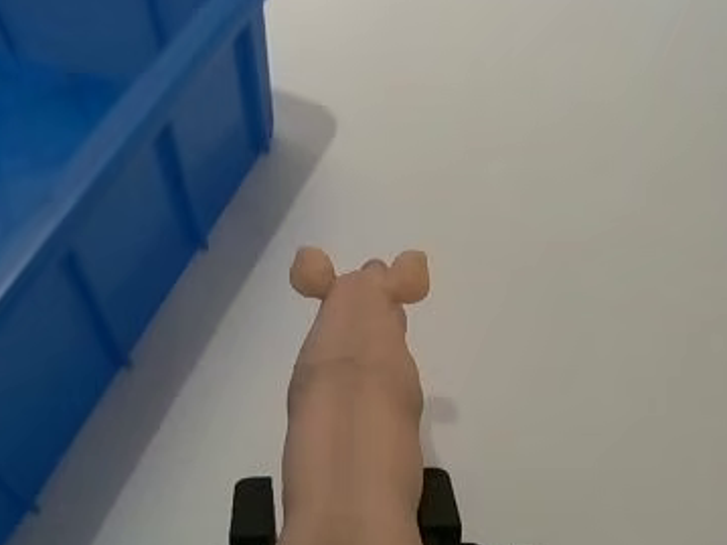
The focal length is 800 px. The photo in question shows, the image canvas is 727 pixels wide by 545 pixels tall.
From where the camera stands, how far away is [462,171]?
277 mm

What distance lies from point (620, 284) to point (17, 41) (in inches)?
9.37

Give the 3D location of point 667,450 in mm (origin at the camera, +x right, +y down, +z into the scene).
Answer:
(79, 47, 211)

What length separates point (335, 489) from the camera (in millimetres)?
149

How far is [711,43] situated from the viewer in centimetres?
31.9

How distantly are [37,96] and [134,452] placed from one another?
156 millimetres

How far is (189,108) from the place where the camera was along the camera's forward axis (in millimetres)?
217

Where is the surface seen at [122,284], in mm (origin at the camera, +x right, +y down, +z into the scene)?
(-65, 3, 212)

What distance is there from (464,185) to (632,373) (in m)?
0.085

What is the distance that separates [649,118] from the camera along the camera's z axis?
0.293m

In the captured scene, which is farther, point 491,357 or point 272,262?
point 272,262

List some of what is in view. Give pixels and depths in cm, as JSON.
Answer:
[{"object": "pink doll", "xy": [351, 402], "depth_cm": 16.0}]

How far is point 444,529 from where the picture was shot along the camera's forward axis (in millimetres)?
153

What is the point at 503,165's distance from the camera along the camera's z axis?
279 mm

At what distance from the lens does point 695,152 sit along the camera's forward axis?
0.923ft

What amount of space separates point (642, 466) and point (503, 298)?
0.062m

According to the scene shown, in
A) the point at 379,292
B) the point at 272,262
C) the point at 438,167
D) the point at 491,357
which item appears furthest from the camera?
the point at 438,167

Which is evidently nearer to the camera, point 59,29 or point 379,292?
point 379,292
